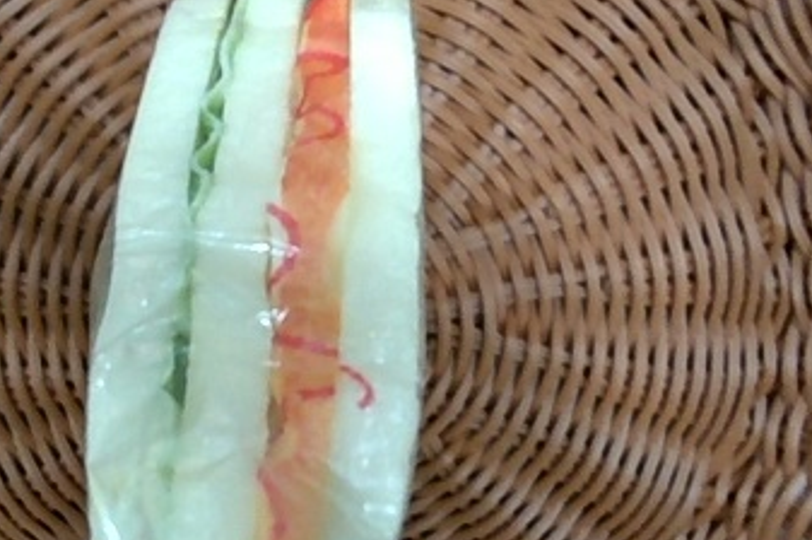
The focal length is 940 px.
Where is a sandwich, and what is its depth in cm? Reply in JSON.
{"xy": [251, 382], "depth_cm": 13.2}
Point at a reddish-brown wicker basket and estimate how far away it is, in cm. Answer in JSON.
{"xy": [745, 165], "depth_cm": 20.6}
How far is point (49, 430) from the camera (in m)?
0.222
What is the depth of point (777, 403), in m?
0.217
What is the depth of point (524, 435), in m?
0.218
